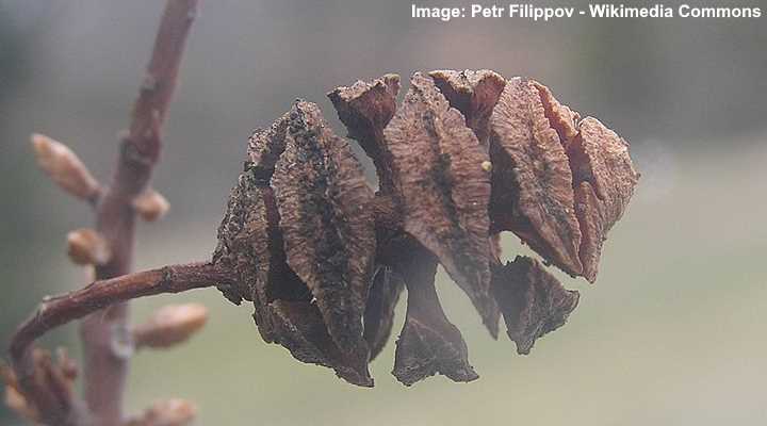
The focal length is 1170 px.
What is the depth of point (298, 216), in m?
0.056
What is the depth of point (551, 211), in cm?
5.8
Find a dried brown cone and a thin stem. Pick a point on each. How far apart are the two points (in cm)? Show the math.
Dried brown cone: pixel (419, 217), depth ≈ 5.5 cm
Thin stem: pixel (97, 302), depth ≈ 5.7 cm
Difference across the image ≈ 1.6 cm
Depth difference = 5.7 - 5.5 = 0.2 cm
Distance = √(difference across the image² + depth difference²) = √(1.6² + 0.2²) = 1.6 cm
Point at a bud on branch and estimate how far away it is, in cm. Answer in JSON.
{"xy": [170, 326], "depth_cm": 5.3}
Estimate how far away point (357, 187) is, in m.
0.056
